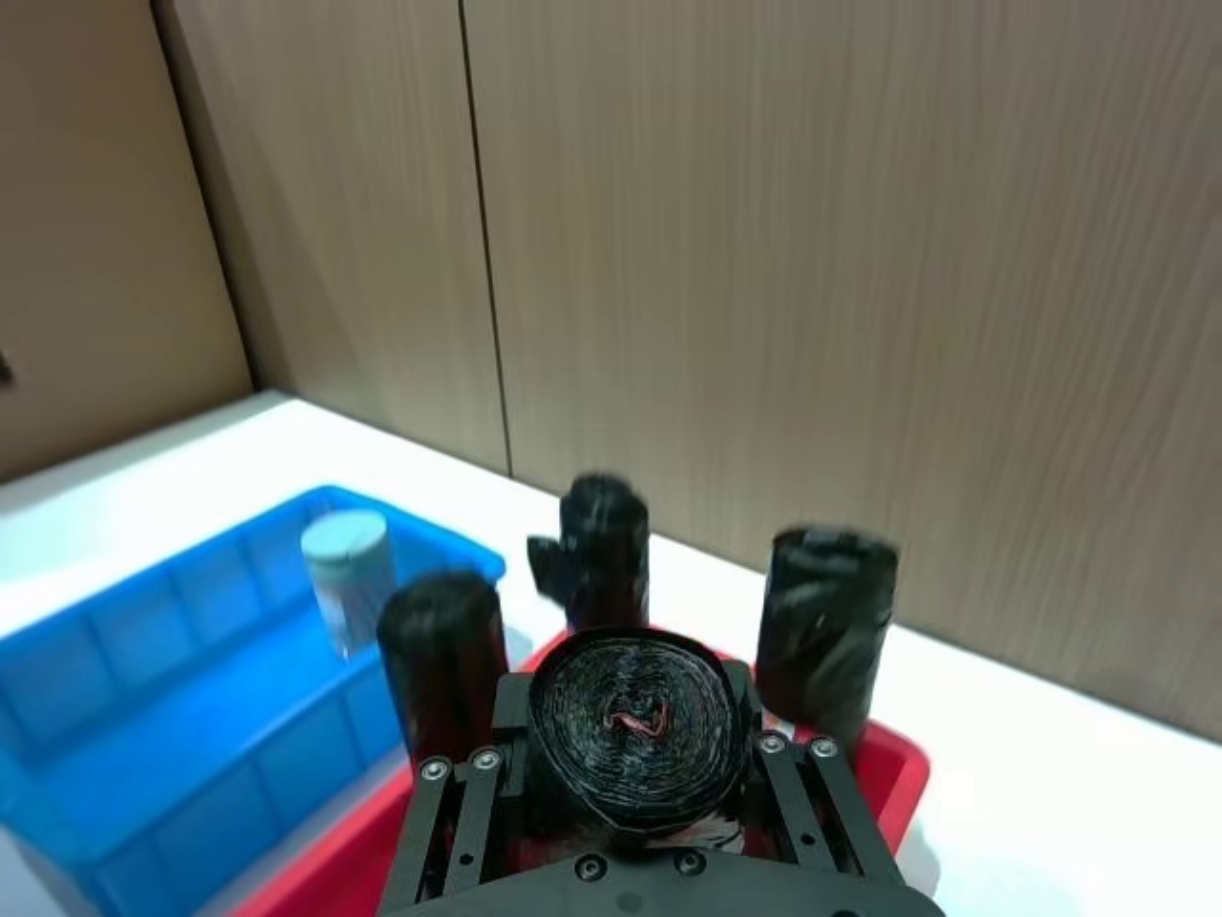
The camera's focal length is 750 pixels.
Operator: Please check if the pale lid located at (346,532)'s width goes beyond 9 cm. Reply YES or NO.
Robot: NO.
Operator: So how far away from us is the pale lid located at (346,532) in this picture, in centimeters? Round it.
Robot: 44
